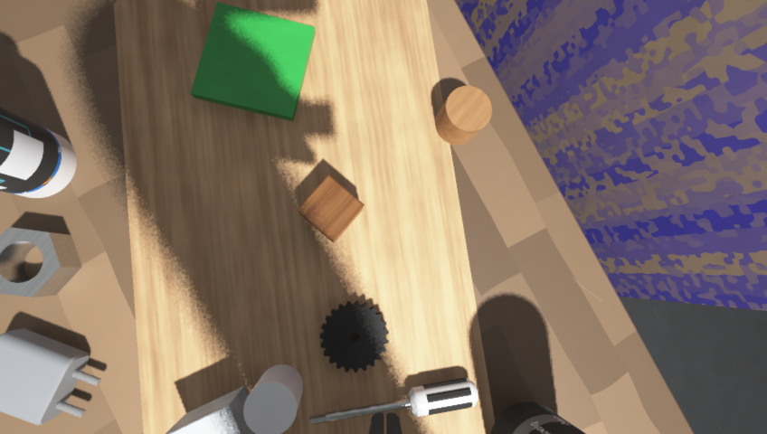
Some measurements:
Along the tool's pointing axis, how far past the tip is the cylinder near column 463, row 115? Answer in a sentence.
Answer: The forward distance from the fingertips along the gripper's axis to the cylinder near column 463, row 115 is 198 millimetres.
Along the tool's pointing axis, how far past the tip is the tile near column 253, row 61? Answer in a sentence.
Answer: The forward distance from the fingertips along the gripper's axis to the tile near column 253, row 61 is 219 millimetres.
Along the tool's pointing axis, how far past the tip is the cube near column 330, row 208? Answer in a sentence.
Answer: The forward distance from the fingertips along the gripper's axis to the cube near column 330, row 208 is 163 millimetres.
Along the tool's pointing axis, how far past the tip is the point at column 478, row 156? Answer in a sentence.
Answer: The forward distance from the fingertips along the gripper's axis to the point at column 478, row 156 is 221 millimetres.
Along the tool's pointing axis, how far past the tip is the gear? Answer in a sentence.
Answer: The forward distance from the fingertips along the gripper's axis to the gear is 148 millimetres.
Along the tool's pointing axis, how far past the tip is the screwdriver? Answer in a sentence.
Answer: The forward distance from the fingertips along the gripper's axis to the screwdriver is 133 millimetres.
